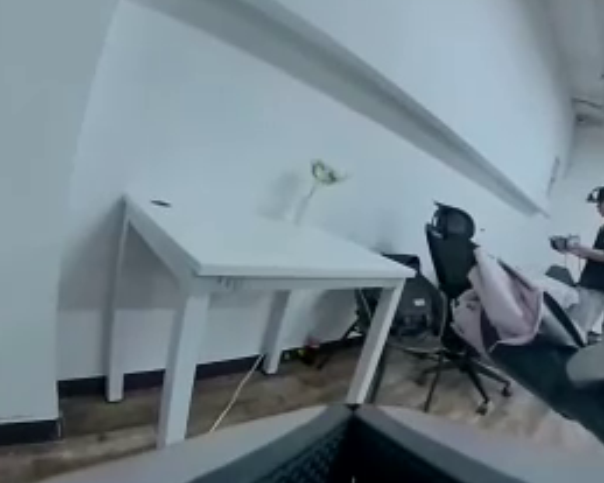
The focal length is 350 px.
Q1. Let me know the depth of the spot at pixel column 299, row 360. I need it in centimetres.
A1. 188.8 cm.

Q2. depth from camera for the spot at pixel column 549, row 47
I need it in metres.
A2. 2.774 m.

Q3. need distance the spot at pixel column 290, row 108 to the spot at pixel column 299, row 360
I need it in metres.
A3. 1.299 m.

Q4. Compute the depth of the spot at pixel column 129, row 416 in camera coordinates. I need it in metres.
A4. 1.153 m.

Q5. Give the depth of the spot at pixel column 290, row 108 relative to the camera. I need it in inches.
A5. 54.3 in.

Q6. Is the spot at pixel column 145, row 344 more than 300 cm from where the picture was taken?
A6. No.

